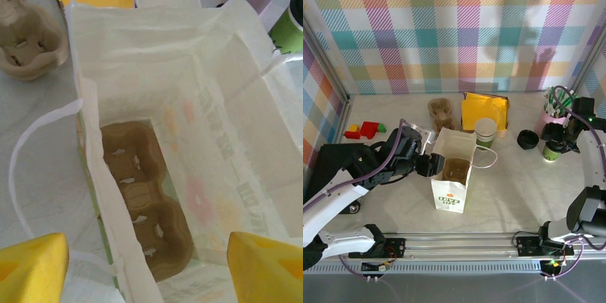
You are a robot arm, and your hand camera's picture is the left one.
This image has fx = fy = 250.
From the surface at [291, 31] to the brown cardboard cup carrier at [143, 195] it is 15.5 inches.
From the surface at [225, 197] to the surface at [69, 143] it is 9.5 inches.
From the surface at [288, 219] to the surface at [244, 204] it is 1.8 inches.
From the surface at [197, 176] to the surface at [183, 157] it is 1.3 inches.
In camera coordinates, the brown cardboard cup carrier at [143, 195] has a depth of 13.7 inches.
